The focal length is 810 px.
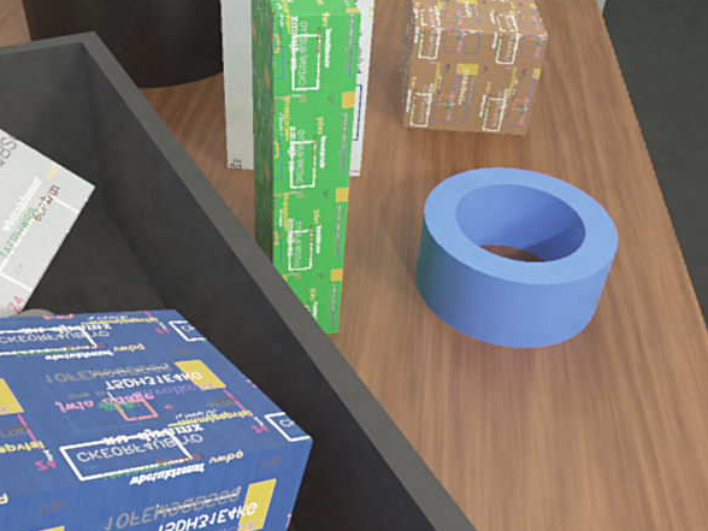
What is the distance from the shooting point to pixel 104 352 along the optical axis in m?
0.265

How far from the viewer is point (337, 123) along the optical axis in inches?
14.65

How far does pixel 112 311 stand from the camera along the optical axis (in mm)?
459

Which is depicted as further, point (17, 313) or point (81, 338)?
point (17, 313)

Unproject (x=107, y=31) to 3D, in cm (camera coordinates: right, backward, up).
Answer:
(-19.1, -62.9, 18.2)

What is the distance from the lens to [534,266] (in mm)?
442

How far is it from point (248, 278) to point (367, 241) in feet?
0.717

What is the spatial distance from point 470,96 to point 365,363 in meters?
0.268

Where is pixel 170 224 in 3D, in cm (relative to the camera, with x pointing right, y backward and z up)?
(-9.1, -39.9, 2.0)

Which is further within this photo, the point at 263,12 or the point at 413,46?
the point at 413,46

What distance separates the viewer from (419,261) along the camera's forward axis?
0.487 meters

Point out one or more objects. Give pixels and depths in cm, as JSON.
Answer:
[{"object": "box", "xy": [470, 54], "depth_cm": 60.1}]

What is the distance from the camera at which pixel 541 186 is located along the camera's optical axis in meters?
0.504

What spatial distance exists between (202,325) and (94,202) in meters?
0.168

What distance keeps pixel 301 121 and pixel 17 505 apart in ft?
0.729

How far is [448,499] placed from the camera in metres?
0.241

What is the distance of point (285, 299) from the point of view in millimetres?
303

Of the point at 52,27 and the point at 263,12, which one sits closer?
the point at 263,12
